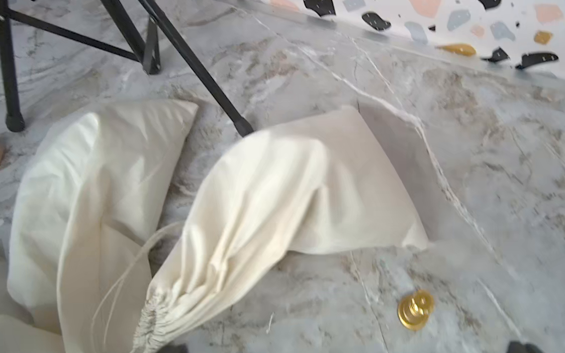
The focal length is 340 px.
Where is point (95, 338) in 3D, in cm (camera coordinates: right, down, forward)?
(-15.3, 12.8, 32.9)

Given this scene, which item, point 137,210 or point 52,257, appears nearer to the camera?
point 52,257

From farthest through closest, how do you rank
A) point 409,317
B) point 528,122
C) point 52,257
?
1. point 528,122
2. point 52,257
3. point 409,317

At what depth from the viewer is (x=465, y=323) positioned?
1.032ft

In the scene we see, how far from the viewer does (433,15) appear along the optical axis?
47.3 cm

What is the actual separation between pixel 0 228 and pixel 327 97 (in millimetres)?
427

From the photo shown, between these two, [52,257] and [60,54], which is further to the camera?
[60,54]

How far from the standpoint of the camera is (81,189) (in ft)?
1.21

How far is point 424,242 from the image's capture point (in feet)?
1.11

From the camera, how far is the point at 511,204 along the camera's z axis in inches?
13.95

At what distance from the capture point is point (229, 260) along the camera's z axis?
321mm

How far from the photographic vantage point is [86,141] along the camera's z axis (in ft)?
1.28

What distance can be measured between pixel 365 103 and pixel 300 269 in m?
0.23

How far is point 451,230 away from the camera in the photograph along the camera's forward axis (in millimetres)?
358

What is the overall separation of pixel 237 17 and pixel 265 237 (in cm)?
41.0

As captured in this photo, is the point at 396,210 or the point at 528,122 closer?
the point at 396,210

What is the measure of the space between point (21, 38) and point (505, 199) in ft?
2.57

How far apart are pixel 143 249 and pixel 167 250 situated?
4.2cm

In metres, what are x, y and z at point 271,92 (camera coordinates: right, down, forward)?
(-0.011, -0.113, 0.499)

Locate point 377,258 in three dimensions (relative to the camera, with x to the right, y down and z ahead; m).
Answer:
(0.107, 0.085, 0.362)

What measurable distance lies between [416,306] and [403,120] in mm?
242

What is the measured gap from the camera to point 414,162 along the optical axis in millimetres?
404

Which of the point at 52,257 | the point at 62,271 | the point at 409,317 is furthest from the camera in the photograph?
the point at 52,257
